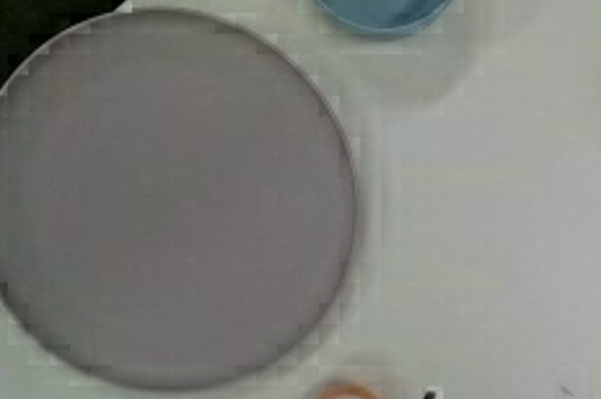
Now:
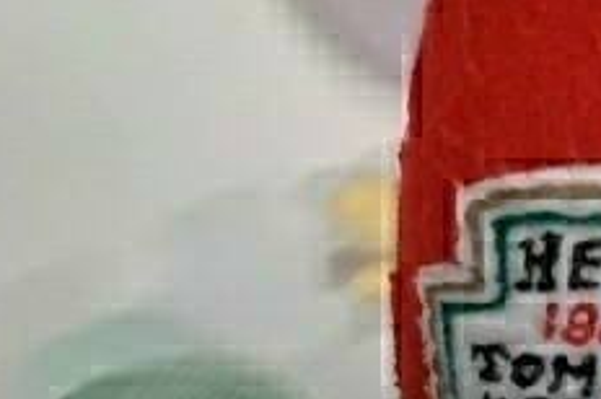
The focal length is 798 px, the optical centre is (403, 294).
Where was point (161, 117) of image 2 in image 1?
out of view
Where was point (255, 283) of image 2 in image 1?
[468, 67]
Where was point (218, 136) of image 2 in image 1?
out of view
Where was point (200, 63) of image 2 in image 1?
out of view
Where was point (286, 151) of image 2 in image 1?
out of view
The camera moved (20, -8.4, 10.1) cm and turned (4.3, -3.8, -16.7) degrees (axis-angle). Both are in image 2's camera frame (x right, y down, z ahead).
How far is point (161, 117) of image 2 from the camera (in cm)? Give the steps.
Same point in image 1: out of view, so can't triangulate
Estimated depth ≈ 45.7 cm
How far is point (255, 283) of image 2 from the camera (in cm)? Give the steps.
Same point in image 1: (468, 67)
Lens distortion: small
With the camera's turn undone = (468, 67) rotated by (-4.3, 3.8, 16.7) degrees = (573, 163)
Parallax in x = 573 - 255 = 318 px
Pixels from centre = 573 - 403 = 170 px
Depth = (focal length · move right - pixels from centre · move ahead) / parallax = (798 · 20 - 170 · 10.1) / 318 = (15960 - 1717) / 318 = 14243 / 318 = 44.8 cm
